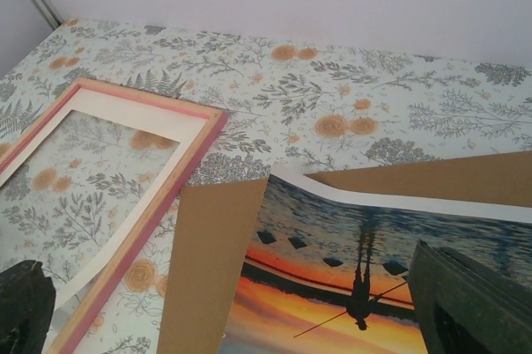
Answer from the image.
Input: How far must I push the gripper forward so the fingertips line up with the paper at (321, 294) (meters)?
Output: about 0.203 m
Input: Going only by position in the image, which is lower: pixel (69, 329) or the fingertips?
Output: pixel (69, 329)
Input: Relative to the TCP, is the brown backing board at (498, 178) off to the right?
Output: yes
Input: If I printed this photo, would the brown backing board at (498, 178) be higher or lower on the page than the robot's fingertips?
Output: higher
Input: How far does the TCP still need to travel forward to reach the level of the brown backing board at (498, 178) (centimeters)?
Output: about 27.9 cm
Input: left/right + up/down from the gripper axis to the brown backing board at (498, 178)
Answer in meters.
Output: right: 0.280 m and down: 0.129 m
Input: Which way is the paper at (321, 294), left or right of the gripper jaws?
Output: right
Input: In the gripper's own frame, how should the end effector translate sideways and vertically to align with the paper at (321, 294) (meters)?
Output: right: 0.089 m and down: 0.219 m
